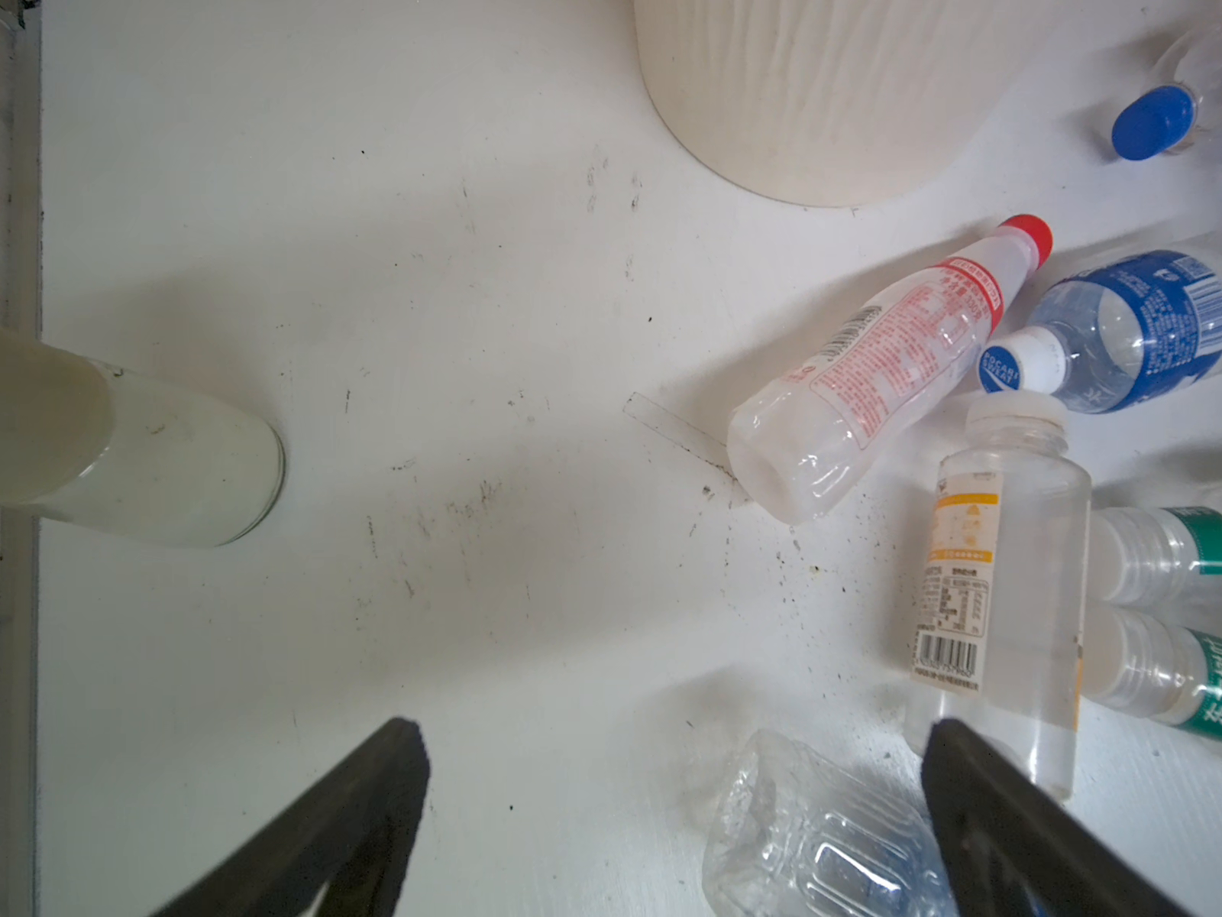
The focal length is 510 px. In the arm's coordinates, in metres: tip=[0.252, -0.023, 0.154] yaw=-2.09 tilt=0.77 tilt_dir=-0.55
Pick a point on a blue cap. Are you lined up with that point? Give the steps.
Blue cap: at (1154, 122)
Spot straight below the gripper: (663, 683)
Error right in the image ≈ 0.266 m
Error up in the image ≈ 0.262 m
Image right, in the arm's axes = (cos(yaw), sin(yaw)) = (cos(-2.09), sin(-2.09)) = (-0.496, -0.868)
Image up, in the arm's axes = (-sin(yaw), cos(yaw)) = (0.868, -0.496)
Move = error right * image right + error up * image up = 0.266 * (-0.496, -0.868) + 0.262 * (0.868, -0.496) = (0.095, -0.361) m
Target = tip + move = (0.252, -0.023) + (0.095, -0.361) = (0.347, -0.384) m
Length of the move = sqrt(0.095^2 + (-0.361)^2) = 0.373 m
Lined up (within 0.02 m)? 0.373 >= 0.02, so no
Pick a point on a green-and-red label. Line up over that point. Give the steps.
Green-and-red label: at (1215, 536)
Spot straight below the gripper: (663, 683)
Error right in the image ≈ 0.232 m
Error up in the image ≈ 0.053 m
Image right, in the arm's axes = (cos(yaw), sin(yaw)) = (cos(-2.09), sin(-2.09)) = (-0.496, -0.868)
Image up, in the arm's axes = (-sin(yaw), cos(yaw)) = (0.868, -0.496)
Move = error right * image right + error up * image up = 0.232 * (-0.496, -0.868) + 0.053 * (0.868, -0.496) = (-0.069, -0.228) m
Target = tip + move = (0.252, -0.023) + (-0.069, -0.228) = (0.183, -0.251) m
Length of the move = sqrt((-0.069)^2 + (-0.228)^2) = 0.238 m
Already lined up (within 0.02 m)? 0.238 >= 0.02, so no
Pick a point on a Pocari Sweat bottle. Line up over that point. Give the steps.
Pocari Sweat bottle: at (1179, 313)
Spot straight below the gripper: (663, 683)
Error right in the image ≈ 0.218 m
Error up in the image ≈ 0.137 m
Image right, in the arm's axes = (cos(yaw), sin(yaw)) = (cos(-2.09), sin(-2.09)) = (-0.496, -0.868)
Image up, in the arm's axes = (-sin(yaw), cos(yaw)) = (0.868, -0.496)
Move = error right * image right + error up * image up = 0.218 * (-0.496, -0.868) + 0.137 * (0.868, -0.496) = (0.011, -0.257) m
Target = tip + move = (0.252, -0.023) + (0.011, -0.257) = (0.263, -0.280) m
Length of the move = sqrt(0.011^2 + (-0.257)^2) = 0.257 m
Already lined up (within 0.02 m)? 0.257 >= 0.02, so no
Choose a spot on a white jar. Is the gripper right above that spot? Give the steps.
White jar: at (828, 100)
Spot straight below the gripper: (663, 683)
Error right in the image ≈ 0.073 m
Error up in the image ≈ 0.231 m
Image right, in the arm's axes = (cos(yaw), sin(yaw)) = (cos(-2.09), sin(-2.09)) = (-0.496, -0.868)
Image up, in the arm's axes = (-sin(yaw), cos(yaw)) = (0.868, -0.496)
Move = error right * image right + error up * image up = 0.073 * (-0.496, -0.868) + 0.231 * (0.868, -0.496) = (0.164, -0.178) m
Target = tip + move = (0.252, -0.023) + (0.164, -0.178) = (0.416, -0.201) m
Length of the move = sqrt(0.164^2 + (-0.178)^2) = 0.242 m
Lined up (within 0.02 m)? 0.242 >= 0.02, so no
